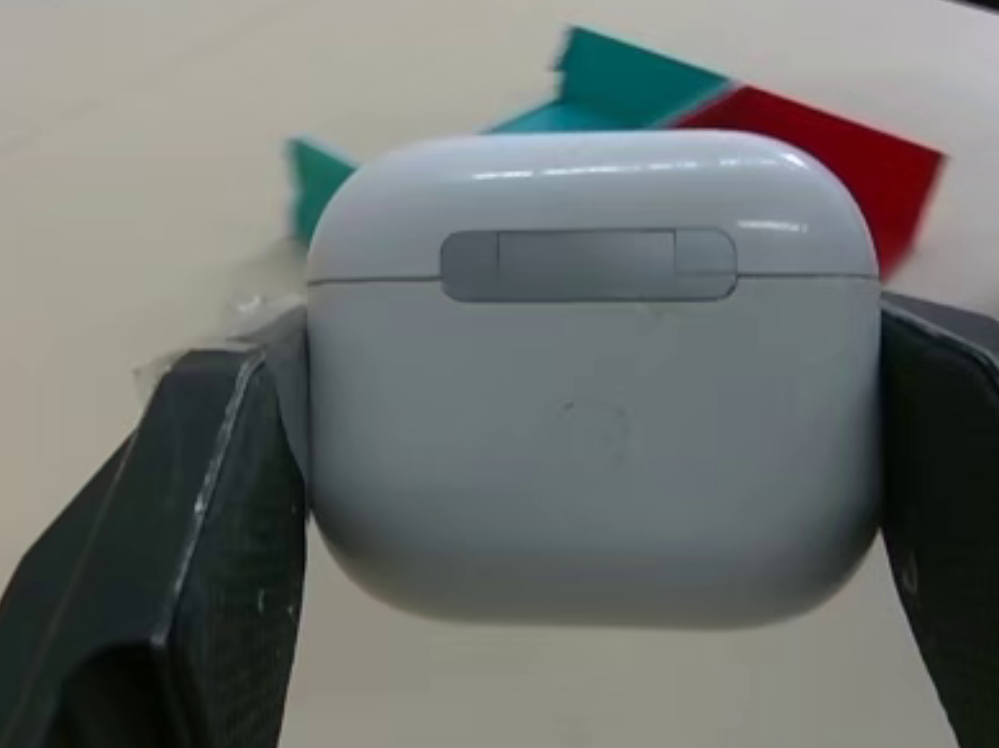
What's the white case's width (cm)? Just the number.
5.0
